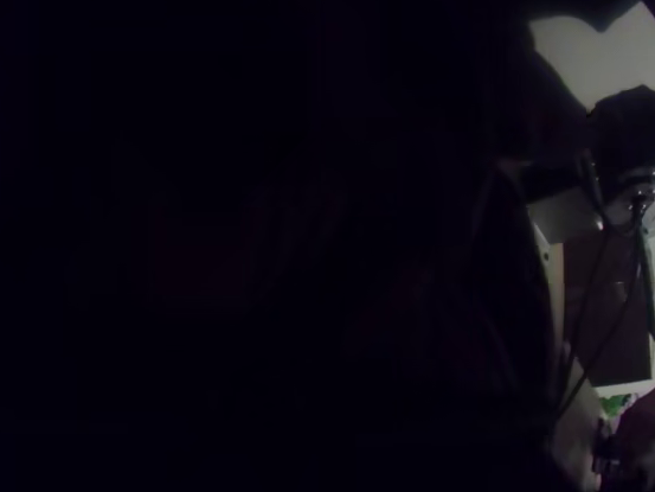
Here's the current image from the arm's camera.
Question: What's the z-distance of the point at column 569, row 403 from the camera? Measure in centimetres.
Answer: 31.5 cm

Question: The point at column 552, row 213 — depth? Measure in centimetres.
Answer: 28.7 cm

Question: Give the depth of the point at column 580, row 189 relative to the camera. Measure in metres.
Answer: 0.264 m

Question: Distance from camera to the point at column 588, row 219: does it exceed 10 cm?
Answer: Yes

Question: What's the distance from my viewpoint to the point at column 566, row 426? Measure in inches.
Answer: 11.8 in

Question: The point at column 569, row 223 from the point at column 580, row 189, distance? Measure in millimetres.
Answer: 38 mm

